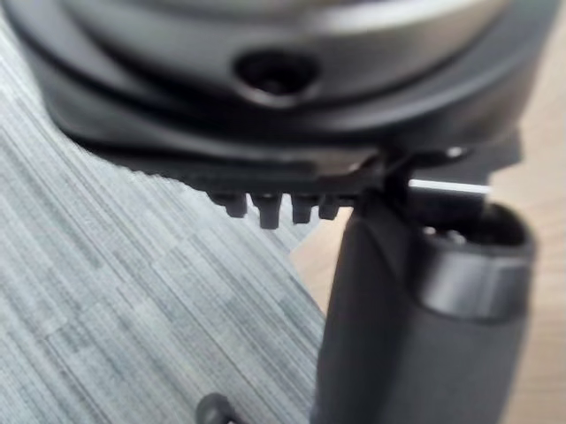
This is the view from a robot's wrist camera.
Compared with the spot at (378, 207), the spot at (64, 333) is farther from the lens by 15 inches.
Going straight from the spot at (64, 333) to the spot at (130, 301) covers 4 inches.
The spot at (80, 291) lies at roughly 18 inches from the camera.
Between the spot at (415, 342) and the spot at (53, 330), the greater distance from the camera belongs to the spot at (53, 330).
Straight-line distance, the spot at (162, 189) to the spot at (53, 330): 12 inches.
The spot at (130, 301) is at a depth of 19 inches.
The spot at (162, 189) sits 22 inches from the camera.
